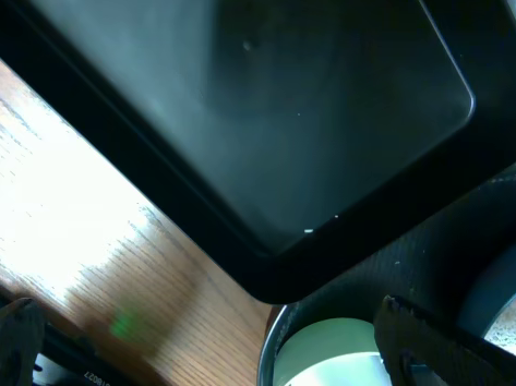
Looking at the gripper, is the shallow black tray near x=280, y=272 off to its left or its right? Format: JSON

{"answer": "right"}

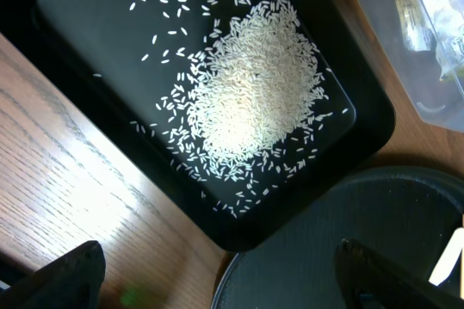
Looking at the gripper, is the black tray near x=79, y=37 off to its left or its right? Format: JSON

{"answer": "left"}

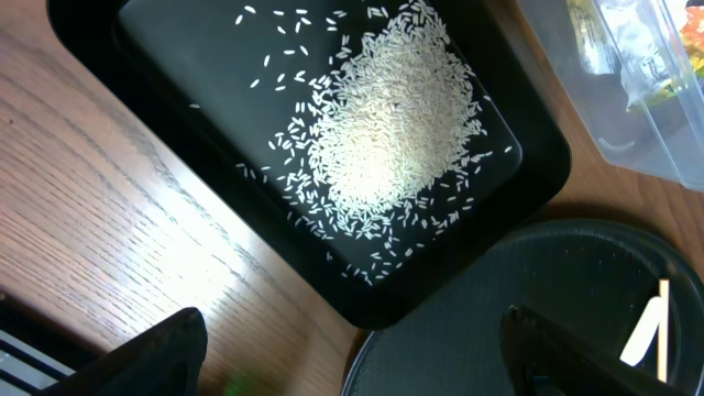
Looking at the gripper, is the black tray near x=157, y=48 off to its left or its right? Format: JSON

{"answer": "left"}

